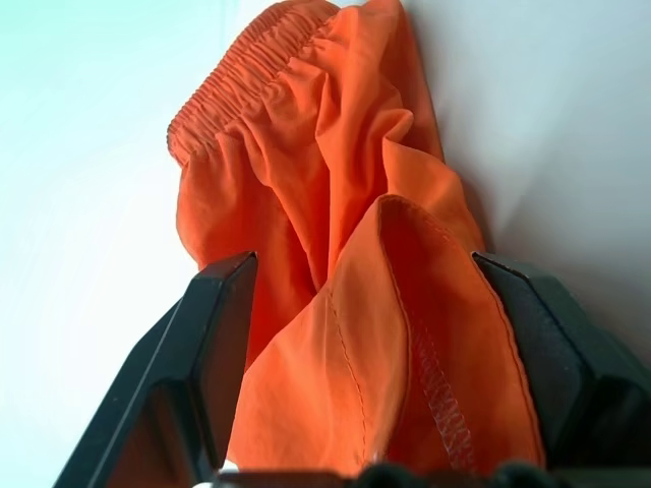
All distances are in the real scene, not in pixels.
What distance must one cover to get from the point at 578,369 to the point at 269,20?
181 mm

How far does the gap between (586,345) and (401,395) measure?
0.112ft

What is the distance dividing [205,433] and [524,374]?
5.9 centimetres

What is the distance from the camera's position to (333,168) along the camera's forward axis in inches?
5.95

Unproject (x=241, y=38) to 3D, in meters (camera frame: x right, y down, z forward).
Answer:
(-0.037, -0.095, 0.182)

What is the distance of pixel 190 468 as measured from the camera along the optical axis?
6.9 cm

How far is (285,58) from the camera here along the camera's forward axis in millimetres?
178

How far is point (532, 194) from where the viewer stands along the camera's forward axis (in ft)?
0.395

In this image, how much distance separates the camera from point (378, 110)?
0.155 m

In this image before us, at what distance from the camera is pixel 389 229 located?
0.316 feet

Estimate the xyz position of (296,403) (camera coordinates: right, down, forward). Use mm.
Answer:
(-8, 48, 121)

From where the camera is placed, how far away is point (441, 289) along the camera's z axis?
0.307ft

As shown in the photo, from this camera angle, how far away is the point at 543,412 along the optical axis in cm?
7.1

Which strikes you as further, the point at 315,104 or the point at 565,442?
the point at 315,104

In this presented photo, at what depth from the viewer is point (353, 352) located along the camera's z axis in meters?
0.094

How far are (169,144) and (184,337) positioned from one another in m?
0.147

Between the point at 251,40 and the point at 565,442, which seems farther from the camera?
the point at 251,40

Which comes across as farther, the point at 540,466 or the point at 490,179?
the point at 490,179

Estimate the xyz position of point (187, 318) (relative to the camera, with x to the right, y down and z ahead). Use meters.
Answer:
(-0.024, 0.013, 0.070)

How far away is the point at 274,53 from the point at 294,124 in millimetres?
35

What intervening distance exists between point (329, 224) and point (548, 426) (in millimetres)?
105
